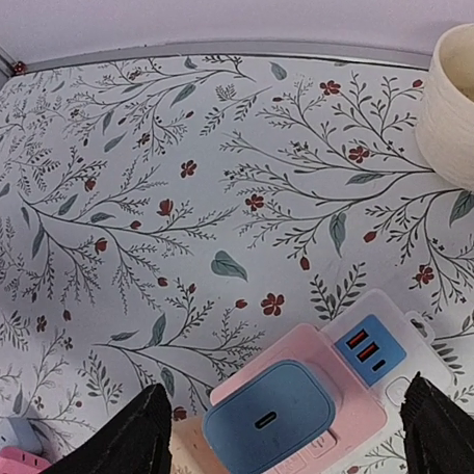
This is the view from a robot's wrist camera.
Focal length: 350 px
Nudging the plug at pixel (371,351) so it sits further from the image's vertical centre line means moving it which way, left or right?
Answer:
right
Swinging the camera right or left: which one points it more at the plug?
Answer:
right
